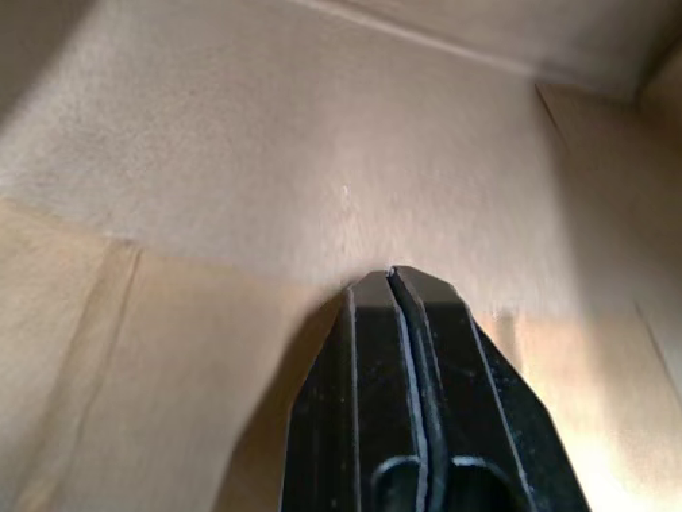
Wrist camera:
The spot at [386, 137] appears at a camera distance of five inches.
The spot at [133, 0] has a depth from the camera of five inches.
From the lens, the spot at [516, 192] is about five inches away.
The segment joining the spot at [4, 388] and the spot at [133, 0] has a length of four inches.
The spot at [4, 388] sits three inches from the camera.
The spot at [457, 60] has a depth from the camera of six inches.
